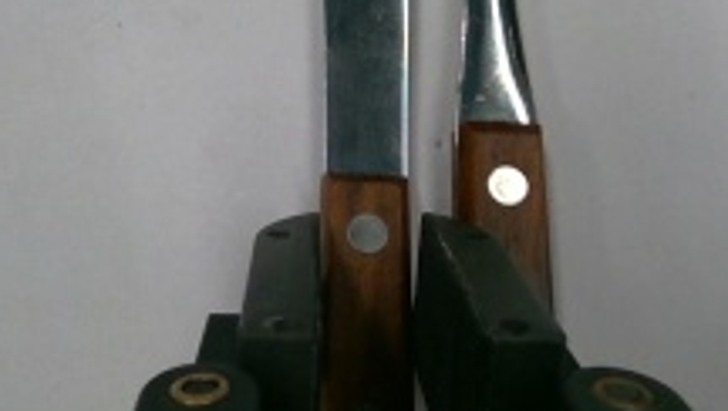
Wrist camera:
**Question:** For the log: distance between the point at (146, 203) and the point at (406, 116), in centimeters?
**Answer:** About 4.3 centimeters, straight-line.

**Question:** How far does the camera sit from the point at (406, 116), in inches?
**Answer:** The point at (406, 116) sits about 3.9 inches away.

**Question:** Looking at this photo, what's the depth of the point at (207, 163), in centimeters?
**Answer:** 11.5 centimeters or so.

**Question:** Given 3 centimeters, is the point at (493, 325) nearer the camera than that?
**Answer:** No.

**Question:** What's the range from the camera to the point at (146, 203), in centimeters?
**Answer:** Approximately 11.2 centimeters.

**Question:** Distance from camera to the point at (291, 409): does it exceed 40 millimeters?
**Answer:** Yes.

